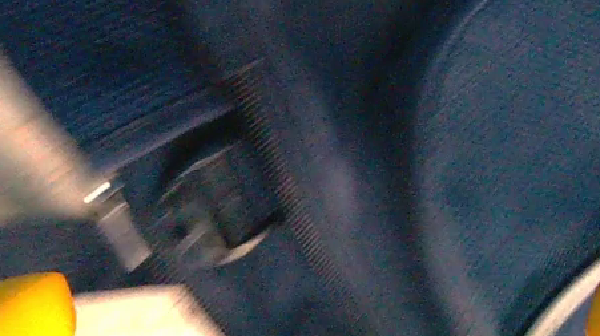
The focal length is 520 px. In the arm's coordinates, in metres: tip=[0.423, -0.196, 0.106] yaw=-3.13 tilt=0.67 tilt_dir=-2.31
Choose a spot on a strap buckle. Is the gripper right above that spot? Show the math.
Strap buckle: pixel (196, 210)
Where the gripper would land: (237, 242)
Gap right in the picture ≈ -0.011 m
Gap up in the picture ≈ 0.009 m
Picture right, in the arm's axes = (cos(yaw), sin(yaw)) = (cos(-3.13), sin(-3.13)) = (-1.000, -0.012)
Picture up, in the arm's axes = (-sin(yaw), cos(yaw)) = (0.012, -1.000)
Move = gap right × picture right + gap up × picture up = -0.011 × (-1.000, -0.012) + 0.009 × (0.012, -1.000) = (0.011, -0.009) m
Goal = tip + move = (0.423, -0.196) + (0.011, -0.009) = (0.434, -0.205) m
Distance to move = √(0.011² + (-0.009)²) = 0.014 m
Lined up (within 0.02 m)? 0.014 < 0.02, so yes
